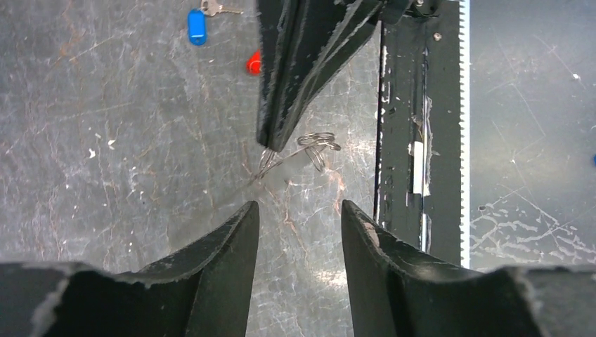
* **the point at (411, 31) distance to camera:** 42.8 cm
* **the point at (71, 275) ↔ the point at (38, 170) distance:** 42.6 cm
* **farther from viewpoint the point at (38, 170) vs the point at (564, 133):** The point at (564, 133)
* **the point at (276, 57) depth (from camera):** 11.2 cm
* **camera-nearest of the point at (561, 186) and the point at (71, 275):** The point at (71, 275)
